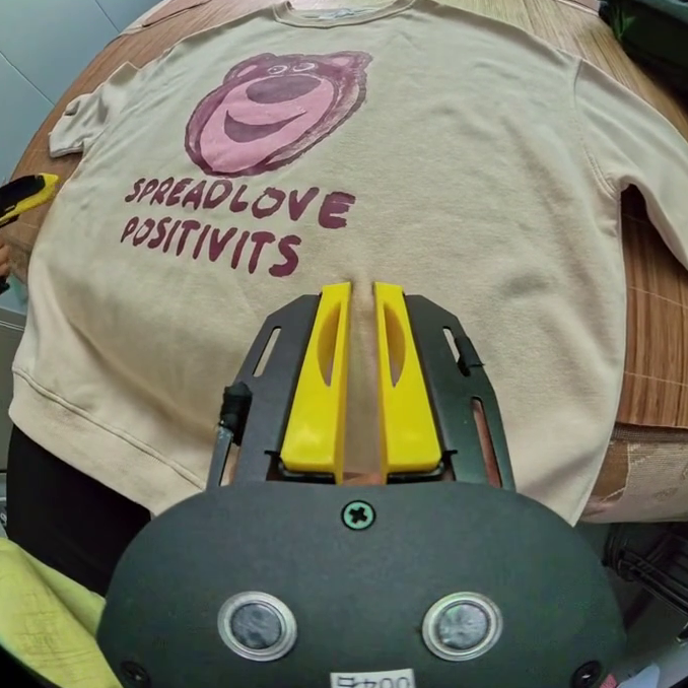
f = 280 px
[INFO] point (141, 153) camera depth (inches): 8
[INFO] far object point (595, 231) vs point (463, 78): point (463, 78)
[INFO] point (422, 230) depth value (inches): 6
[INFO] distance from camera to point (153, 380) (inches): 7
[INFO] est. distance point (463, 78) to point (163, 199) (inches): 11
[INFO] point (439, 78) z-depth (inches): 6
